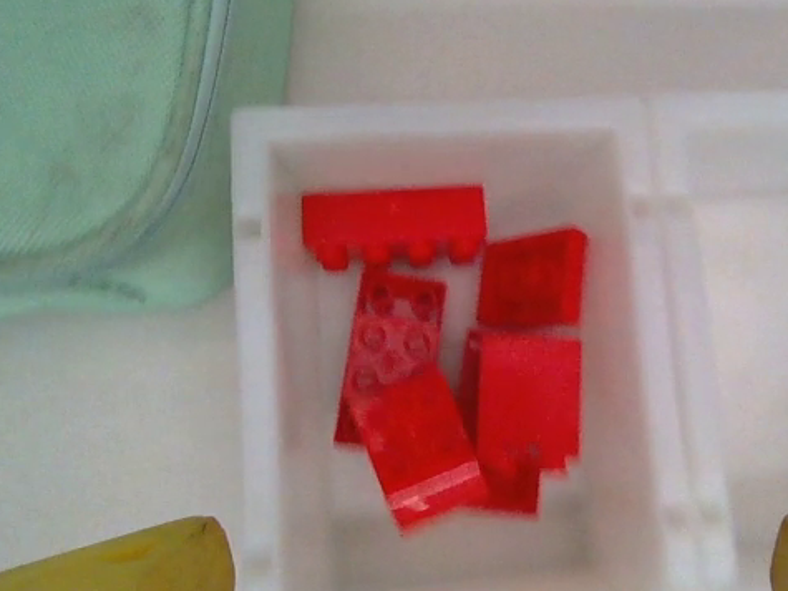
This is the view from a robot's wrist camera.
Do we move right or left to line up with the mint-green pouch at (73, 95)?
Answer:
left
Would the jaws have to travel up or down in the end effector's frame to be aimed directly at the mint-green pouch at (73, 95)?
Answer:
up
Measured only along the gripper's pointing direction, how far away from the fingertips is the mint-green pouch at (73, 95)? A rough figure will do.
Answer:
10 centimetres
